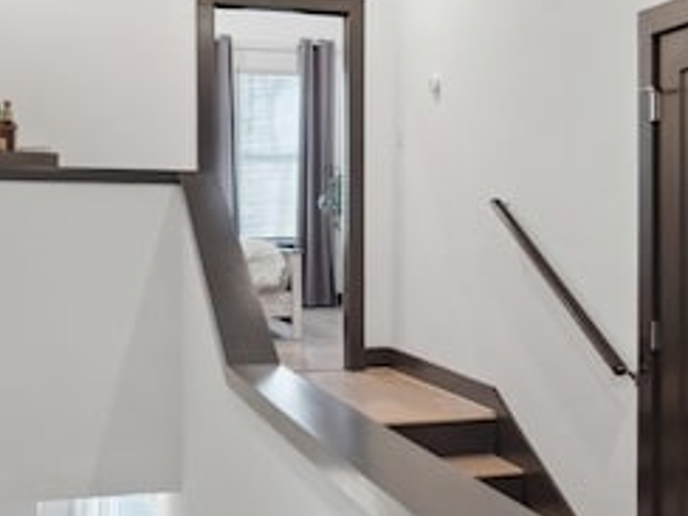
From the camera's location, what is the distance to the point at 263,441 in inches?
87.4

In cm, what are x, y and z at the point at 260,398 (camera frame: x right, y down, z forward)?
(-17, 29, 207)

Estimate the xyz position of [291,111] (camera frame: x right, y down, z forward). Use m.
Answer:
(-0.48, -1.39, 9.42)

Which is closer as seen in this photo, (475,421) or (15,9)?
(475,421)

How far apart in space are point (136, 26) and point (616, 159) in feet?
9.20

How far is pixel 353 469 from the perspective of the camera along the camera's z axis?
1472 mm

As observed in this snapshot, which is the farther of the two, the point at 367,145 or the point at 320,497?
the point at 367,145

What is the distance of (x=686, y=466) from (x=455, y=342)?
69.3 inches

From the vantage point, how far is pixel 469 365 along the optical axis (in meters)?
4.39

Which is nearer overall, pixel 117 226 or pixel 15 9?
pixel 117 226

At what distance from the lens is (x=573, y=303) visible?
345 centimetres

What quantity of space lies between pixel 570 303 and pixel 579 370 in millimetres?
238

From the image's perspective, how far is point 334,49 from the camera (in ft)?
30.3

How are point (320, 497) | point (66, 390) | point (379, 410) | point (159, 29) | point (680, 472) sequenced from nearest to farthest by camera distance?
point (320, 497) → point (680, 472) → point (66, 390) → point (379, 410) → point (159, 29)

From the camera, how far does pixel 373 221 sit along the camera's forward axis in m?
5.41

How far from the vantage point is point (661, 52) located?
301cm

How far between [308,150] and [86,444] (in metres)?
6.05

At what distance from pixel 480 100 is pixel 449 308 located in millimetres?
989

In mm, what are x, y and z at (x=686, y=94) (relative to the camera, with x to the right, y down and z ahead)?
(1012, -483, 2892)

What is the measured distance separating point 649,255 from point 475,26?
5.62 ft

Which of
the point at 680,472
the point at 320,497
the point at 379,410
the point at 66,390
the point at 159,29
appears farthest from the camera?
the point at 159,29

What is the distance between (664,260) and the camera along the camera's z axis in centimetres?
300

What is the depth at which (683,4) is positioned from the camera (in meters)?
2.86
